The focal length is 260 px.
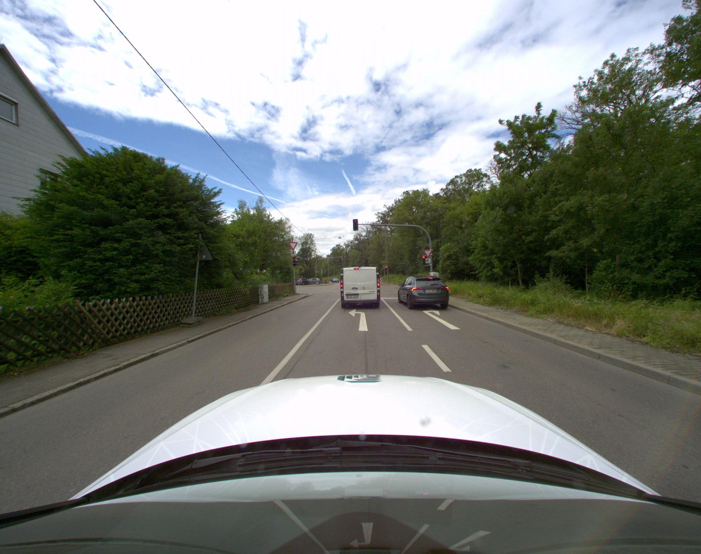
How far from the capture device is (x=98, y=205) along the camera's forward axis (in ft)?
23.0

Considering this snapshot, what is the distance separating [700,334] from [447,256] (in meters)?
21.9

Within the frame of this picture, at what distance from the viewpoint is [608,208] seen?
10.1m

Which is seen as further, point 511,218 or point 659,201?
point 511,218

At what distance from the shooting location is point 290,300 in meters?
16.9

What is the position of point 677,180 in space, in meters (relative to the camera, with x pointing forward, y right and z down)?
(8.82, 10.84, -3.14)

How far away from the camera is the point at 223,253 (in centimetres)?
1012

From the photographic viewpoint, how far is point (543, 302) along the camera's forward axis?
8.40 meters

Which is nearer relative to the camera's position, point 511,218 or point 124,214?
point 124,214

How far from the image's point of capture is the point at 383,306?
1242 centimetres

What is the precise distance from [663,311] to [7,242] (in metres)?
17.1

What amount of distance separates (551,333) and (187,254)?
1020 centimetres

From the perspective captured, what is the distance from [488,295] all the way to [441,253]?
17254 millimetres

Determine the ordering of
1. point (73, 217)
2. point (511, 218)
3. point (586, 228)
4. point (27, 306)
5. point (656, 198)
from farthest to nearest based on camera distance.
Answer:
1. point (511, 218)
2. point (586, 228)
3. point (656, 198)
4. point (73, 217)
5. point (27, 306)

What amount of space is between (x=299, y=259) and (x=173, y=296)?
65.8m

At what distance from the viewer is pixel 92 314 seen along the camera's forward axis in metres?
5.73

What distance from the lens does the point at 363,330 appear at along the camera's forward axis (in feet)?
23.5

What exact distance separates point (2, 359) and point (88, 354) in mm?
1175

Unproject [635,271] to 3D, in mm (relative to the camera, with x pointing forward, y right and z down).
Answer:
(9318, 9935, -133)

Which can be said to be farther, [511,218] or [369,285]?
[511,218]

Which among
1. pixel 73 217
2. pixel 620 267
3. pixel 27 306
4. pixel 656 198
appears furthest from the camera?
pixel 620 267

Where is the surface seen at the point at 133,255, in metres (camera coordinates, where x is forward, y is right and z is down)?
(7.27, -6.14, -0.54)

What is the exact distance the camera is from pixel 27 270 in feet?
25.4
